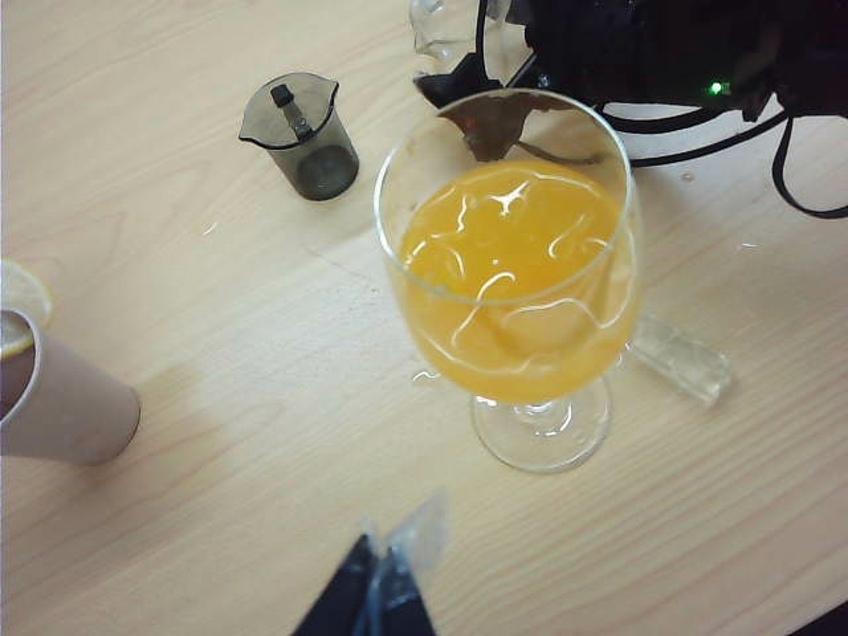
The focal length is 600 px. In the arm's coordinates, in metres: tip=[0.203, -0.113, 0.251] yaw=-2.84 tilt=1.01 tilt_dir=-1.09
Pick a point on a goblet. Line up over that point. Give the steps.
Goblet: pixel (517, 265)
Where the gripper would land: (535, 615)
Error right in the picture ≈ 0.017 m (as if seen from straight overhead; perspective puts the point's pixel left of the landing spot)
Error up in the picture ≈ 0.090 m
Picture right, in the arm's axes = (cos(yaw), sin(yaw)) = (cos(-2.84), sin(-2.84)) = (-0.955, -0.297)
Picture up, in the arm's axes = (-sin(yaw), cos(yaw)) = (0.297, -0.955)
Move = error right × picture right + error up × picture up = 0.017 × (-0.955, -0.297) + 0.090 × (0.297, -0.955) = (0.010, -0.091) m
Target = tip + move = (0.203, -0.113) + (0.010, -0.091) = (0.213, -0.204) m
Length of the move = √(0.010² + (-0.091)²) = 0.092 m
Lined up before moving (within 0.02 m)? 0.092 ≥ 0.02, so no
